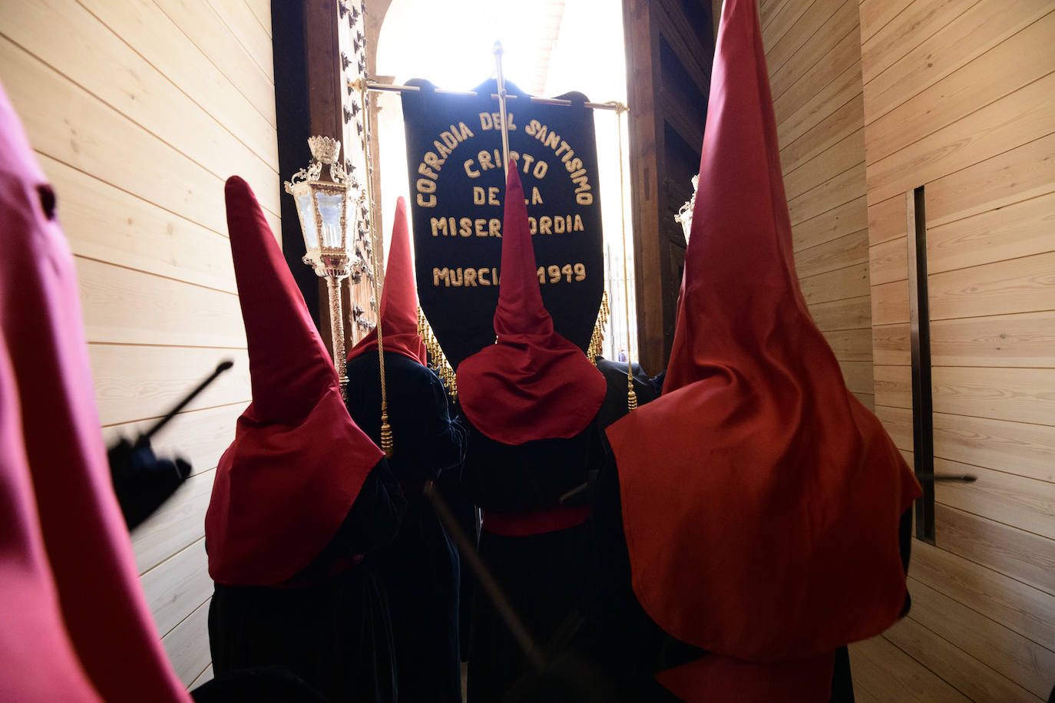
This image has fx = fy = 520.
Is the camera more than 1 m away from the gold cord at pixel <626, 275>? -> yes
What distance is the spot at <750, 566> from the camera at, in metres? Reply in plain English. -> The camera depth at the spot at <750, 566> is 1.58 m.
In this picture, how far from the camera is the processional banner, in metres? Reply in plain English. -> From the viewpoint of this photo, the processional banner is 2.76 m away.
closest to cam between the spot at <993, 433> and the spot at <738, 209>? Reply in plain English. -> In the comparison between the spot at <993, 433> and the spot at <738, 209>, the closer to the camera is the spot at <738, 209>.
